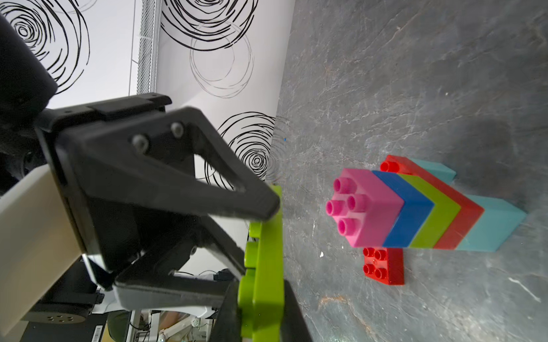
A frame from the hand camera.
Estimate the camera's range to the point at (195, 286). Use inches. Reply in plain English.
Seen from the camera, the point at (195, 286) lies at a depth of 4 inches.
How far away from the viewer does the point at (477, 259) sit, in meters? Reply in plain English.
The point at (477, 259) appears at a camera distance of 0.18 meters.
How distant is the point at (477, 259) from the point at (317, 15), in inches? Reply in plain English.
The distance separating the point at (317, 15) and the point at (477, 259) is roughly 19 inches.
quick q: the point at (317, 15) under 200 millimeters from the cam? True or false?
false
